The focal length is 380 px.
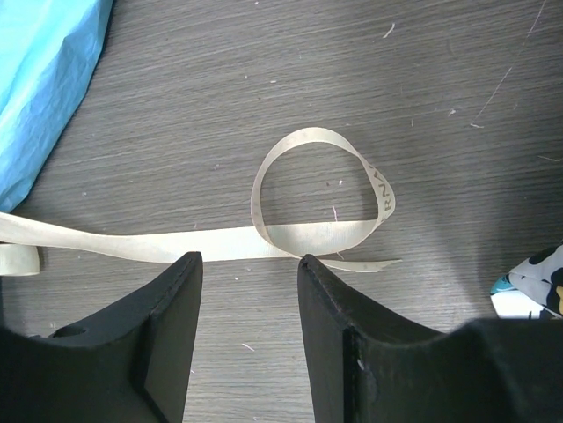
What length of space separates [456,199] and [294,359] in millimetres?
157

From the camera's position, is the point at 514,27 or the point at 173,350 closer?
the point at 173,350

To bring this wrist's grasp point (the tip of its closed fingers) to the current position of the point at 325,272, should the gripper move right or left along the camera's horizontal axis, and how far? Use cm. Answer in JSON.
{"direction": "right", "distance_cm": 2.7}

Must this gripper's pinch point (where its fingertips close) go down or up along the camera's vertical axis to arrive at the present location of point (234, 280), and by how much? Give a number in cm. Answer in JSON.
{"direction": "down", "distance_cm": 3.2}

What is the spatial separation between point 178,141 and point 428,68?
0.189 m

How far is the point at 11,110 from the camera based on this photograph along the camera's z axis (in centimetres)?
26.3

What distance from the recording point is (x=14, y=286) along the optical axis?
0.312m

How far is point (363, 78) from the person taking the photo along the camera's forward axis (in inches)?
10.79

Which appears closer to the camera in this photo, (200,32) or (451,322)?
(451,322)

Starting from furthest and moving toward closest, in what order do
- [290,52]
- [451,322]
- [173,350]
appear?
[290,52]
[451,322]
[173,350]

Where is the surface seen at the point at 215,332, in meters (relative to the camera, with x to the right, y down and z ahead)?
(-0.050, 0.091, 0.281)

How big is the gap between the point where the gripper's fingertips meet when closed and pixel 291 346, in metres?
0.147

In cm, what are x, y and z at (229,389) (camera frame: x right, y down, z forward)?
(-3.9, 13.1, 27.7)

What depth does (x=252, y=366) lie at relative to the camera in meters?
0.276

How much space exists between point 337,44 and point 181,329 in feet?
0.791

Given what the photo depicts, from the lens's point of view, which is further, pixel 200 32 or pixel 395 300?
pixel 200 32

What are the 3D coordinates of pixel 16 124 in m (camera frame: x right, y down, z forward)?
(-0.196, -0.064, 0.266)

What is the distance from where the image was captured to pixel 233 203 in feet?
0.934

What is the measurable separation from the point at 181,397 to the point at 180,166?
0.212m

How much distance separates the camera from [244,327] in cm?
27.8

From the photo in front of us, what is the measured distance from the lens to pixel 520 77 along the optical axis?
25.8 cm

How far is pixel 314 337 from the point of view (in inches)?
4.26

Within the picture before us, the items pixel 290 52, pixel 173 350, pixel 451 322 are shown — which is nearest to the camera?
pixel 173 350

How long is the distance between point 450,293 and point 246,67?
216 millimetres

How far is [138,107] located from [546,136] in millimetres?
291

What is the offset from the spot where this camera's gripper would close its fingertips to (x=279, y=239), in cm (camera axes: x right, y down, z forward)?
(1.1, 0.0, 12.9)

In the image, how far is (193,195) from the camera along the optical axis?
0.952 ft
